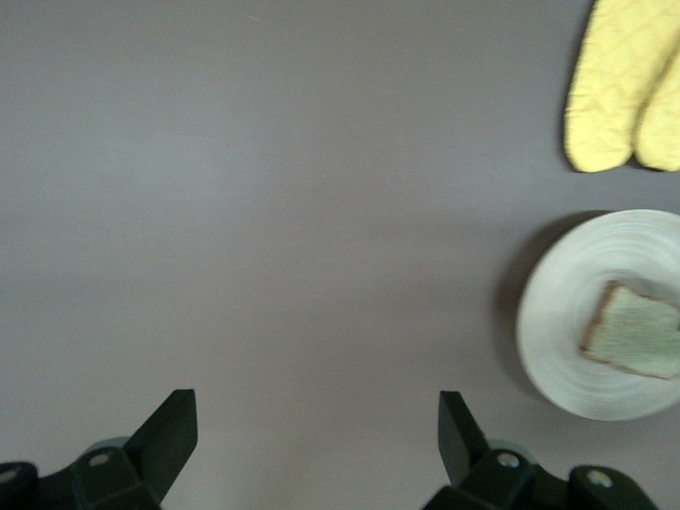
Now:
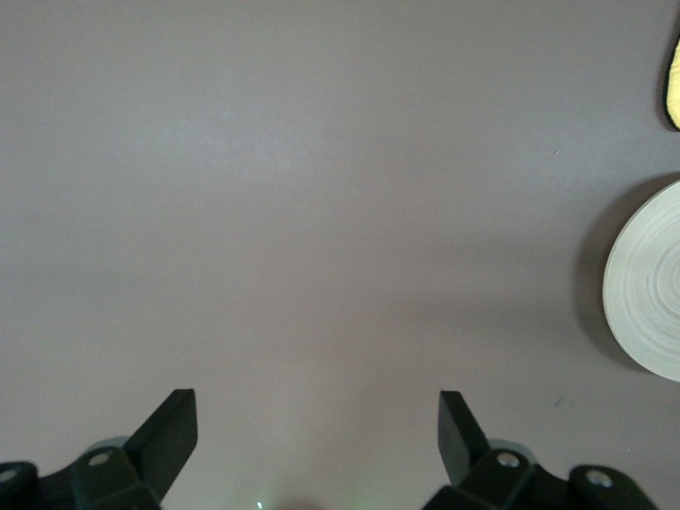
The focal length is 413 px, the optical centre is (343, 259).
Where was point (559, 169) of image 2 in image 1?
[469, 213]
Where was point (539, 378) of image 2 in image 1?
hidden
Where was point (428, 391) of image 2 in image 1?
[352, 444]
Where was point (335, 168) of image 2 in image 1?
[237, 219]
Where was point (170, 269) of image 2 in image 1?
[61, 334]
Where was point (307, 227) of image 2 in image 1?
[212, 283]
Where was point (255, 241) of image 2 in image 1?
[156, 300]
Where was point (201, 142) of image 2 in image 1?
[87, 196]
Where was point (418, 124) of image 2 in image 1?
[323, 171]
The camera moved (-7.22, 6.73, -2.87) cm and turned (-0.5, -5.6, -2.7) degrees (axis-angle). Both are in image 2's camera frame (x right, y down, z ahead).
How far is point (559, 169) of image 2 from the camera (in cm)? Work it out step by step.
Match in image 1: (469, 213)
Lens distortion: small
Without the rotation = (469, 213) rotated by (0.5, 5.6, 2.7) degrees = (517, 215)
Disparity in y = 215 - 169 = 46 px
Pixels from centre = 215 - 259 = -44 px
Depth = (focal length * move down - pixels from centre * move ahead) / disparity = (413 * 6.73 - (-44) * (-2.87)) / 46 = (2779.49 - 126.28) / 46 = 2653.21 / 46 = 57.7 cm
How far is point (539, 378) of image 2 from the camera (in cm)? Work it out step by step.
Match in image 1: hidden, so can't triangulate
Estimated depth ≈ 62.9 cm
